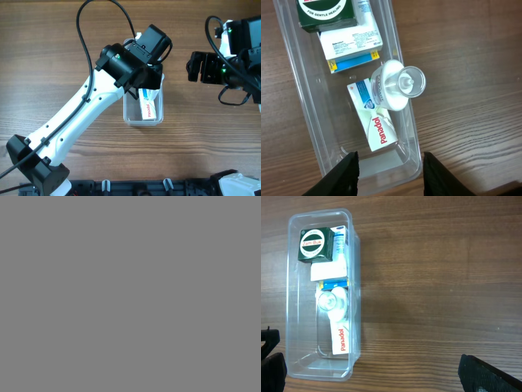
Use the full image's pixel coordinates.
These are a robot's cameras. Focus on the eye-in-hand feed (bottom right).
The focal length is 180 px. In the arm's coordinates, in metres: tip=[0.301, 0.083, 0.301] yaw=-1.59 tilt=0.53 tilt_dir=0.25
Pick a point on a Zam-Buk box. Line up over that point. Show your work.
Zam-Buk box: pixel (314, 245)
Where the gripper would land: (399, 323)
Gap right in the image: about -0.156 m
Gap up in the image: about 0.150 m
Image right, in the arm's axes = (cos(yaw), sin(yaw)) = (cos(-1.59), sin(-1.59)) = (-0.019, -1.000)
Image up, in the arm's axes = (-sin(yaw), cos(yaw)) = (1.000, -0.019)
Move = gap right * image right + gap up * image up = -0.156 * (-0.019, -1.000) + 0.150 * (1.000, -0.019) = (0.153, 0.153) m
New position = tip + move = (0.301, 0.083) + (0.153, 0.153) = (0.454, 0.236) m
Length of the move = sqrt(0.153^2 + 0.153^2) = 0.216 m
Lined up already (within 0.02 m)? 0.216 >= 0.02, so no
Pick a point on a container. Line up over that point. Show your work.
Container: pixel (306, 324)
Where the gripper would land: (399, 323)
Gap right in the image: about -0.226 m
Gap up in the image: about -0.008 m
Image right, in the arm's axes = (cos(yaw), sin(yaw)) = (cos(-1.59), sin(-1.59)) = (-0.019, -1.000)
Image up, in the arm's axes = (-sin(yaw), cos(yaw)) = (1.000, -0.019)
Move = gap right * image right + gap up * image up = -0.226 * (-0.019, -1.000) + (-0.008) * (1.000, -0.019) = (-0.004, 0.226) m
New position = tip + move = (0.301, 0.083) + (-0.004, 0.226) = (0.297, 0.309) m
Length of the move = sqrt((-0.004)^2 + 0.226^2) = 0.226 m
Lined up already (within 0.02 m)? 0.226 >= 0.02, so no
